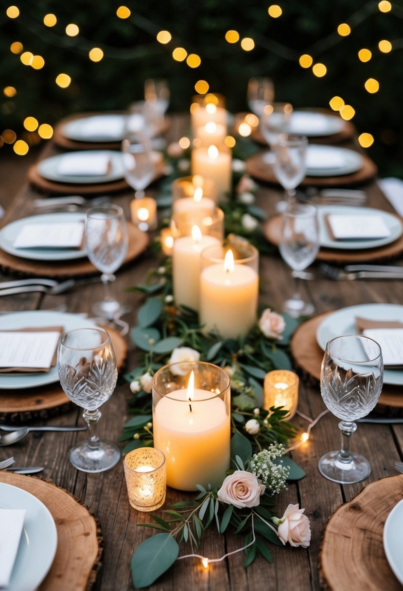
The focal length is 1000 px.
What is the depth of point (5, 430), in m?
1.411
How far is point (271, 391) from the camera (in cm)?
141.7
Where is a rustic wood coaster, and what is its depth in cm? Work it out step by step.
Position in the image: (312, 181)
Edges: (246, 169), (375, 175)
Size in the image = √((375 − 246)² + (175 − 169)²) = 129 px
Real size ≈ 29.6 cm
Distance from the camera = focal length × real size ÷ size in the image = 1000 × 29.6 ÷ 129 = 229.5 cm
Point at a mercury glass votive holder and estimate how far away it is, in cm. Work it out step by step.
Position in the image: (146, 478)
Edges: (143, 447), (148, 511)
Size in the image = √((148 − 143)² + (511 − 447)²) = 64 px
Real size ≈ 8.0 cm
Distance from the camera = focal length × real size ÷ size in the image = 1000 × 8.0 ÷ 64 = 125.0 cm
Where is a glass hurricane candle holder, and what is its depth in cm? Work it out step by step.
Position in the image: (192, 423)
Edges: (188, 361), (195, 489)
Size in the image = √((195 − 188)² + (489 − 361)²) = 128 px
Real size ≈ 16.4 cm
Distance from the camera = focal length × real size ÷ size in the image = 1000 × 16.4 ÷ 128 = 128.1 cm
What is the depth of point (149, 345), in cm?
155.4
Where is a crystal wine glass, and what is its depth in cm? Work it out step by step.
Position in the image: (349, 399)
Edges: (343, 483), (354, 334)
Size in the image = √((354 − 343)² + (483 − 334)²) = 149 px
Real size ≈ 19.2 cm
Distance from the camera = focal length × real size ÷ size in the image = 1000 × 19.2 ÷ 149 = 128.9 cm
